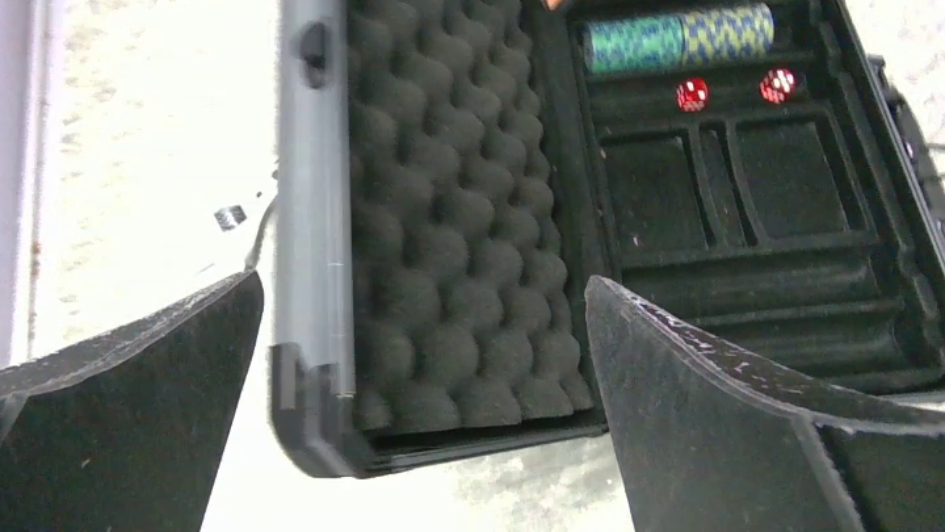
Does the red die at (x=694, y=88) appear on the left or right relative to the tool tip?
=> right
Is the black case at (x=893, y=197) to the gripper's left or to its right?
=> right
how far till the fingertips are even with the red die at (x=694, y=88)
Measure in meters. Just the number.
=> 0.274
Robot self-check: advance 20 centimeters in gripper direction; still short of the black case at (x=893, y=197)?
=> Nope
